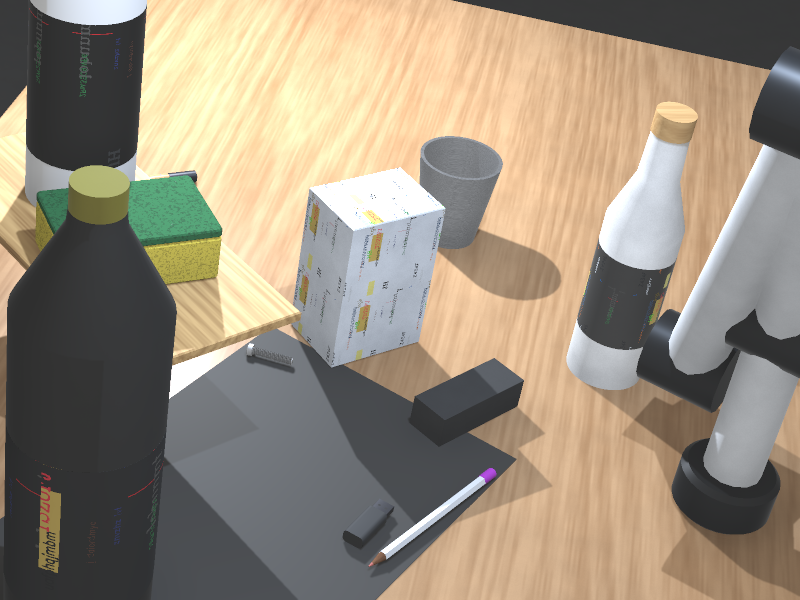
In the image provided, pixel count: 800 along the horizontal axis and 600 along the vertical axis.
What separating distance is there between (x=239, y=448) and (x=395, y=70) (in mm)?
612

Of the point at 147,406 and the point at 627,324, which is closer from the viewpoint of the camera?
the point at 147,406

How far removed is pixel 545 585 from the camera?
105.5 cm

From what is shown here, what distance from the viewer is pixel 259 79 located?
5.108 feet

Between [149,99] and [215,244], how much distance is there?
0.480 metres

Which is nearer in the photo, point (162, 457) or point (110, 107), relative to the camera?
point (162, 457)

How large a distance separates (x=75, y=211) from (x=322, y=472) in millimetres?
374

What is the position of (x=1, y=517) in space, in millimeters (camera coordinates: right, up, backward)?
(-257, -140, -1029)

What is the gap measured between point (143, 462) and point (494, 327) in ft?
1.548

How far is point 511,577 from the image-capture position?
1.056 m

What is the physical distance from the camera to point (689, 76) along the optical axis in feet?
5.609

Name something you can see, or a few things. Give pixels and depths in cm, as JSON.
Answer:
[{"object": "plug", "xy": [367, 524], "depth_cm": 106.1}, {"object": "bottle", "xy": [634, 258], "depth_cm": 116.8}]

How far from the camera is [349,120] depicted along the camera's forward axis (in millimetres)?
1519

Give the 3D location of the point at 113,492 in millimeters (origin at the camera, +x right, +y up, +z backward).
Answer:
(-156, -105, -865)

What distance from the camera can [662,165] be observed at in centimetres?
113.8

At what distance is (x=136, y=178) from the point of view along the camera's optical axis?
45.46 inches

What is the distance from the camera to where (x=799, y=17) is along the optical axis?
3985 mm

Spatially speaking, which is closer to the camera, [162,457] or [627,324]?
[162,457]
